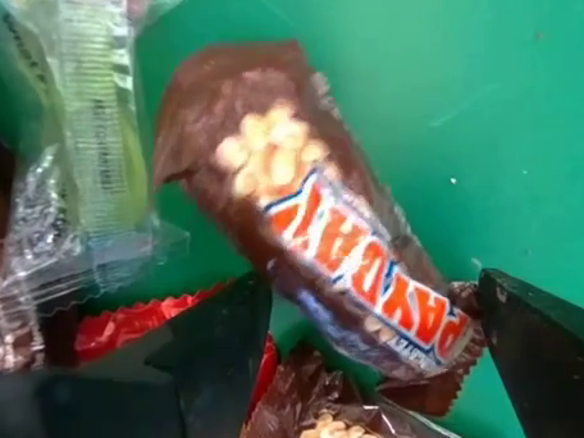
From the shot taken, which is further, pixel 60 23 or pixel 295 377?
pixel 295 377

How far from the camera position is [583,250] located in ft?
0.354

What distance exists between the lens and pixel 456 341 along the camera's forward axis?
92 mm

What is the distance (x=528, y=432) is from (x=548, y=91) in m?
0.077

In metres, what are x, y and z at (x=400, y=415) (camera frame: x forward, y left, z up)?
(0.118, -0.032, -0.057)

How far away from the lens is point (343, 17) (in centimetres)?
8.6

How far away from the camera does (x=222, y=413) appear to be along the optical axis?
7.3 cm

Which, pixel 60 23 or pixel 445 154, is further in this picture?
pixel 445 154

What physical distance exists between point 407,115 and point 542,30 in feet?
0.122

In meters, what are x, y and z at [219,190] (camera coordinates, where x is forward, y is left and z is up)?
(0.072, 0.012, 0.005)

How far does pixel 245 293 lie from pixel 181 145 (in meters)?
0.033

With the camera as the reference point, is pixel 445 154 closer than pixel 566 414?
No

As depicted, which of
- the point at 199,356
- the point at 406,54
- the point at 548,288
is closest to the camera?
the point at 199,356

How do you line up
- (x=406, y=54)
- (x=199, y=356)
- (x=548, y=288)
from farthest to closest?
(x=548, y=288)
(x=406, y=54)
(x=199, y=356)

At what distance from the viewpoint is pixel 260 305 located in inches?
3.64

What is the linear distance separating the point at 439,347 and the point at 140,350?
62mm

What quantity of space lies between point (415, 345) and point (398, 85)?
58mm

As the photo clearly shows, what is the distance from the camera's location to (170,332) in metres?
0.072

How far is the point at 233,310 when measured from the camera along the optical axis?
0.262 ft

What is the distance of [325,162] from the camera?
74 mm

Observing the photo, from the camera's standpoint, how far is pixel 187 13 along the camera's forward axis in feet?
0.280

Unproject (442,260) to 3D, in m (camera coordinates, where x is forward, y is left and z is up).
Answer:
(0.106, -0.040, -0.011)
